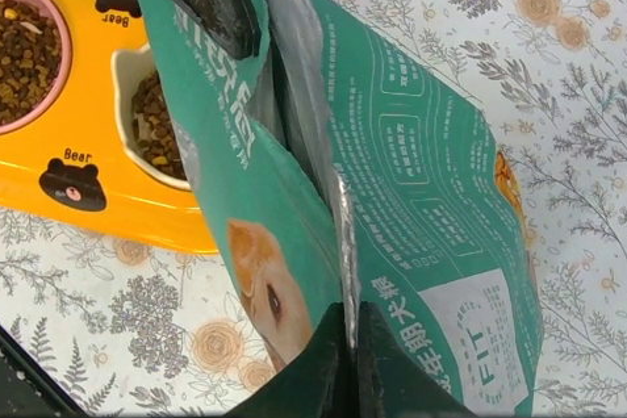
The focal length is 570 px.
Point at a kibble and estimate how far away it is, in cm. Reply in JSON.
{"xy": [157, 142], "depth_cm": 43.5}
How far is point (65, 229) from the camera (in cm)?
46.2
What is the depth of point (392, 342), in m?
0.112
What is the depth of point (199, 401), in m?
0.455
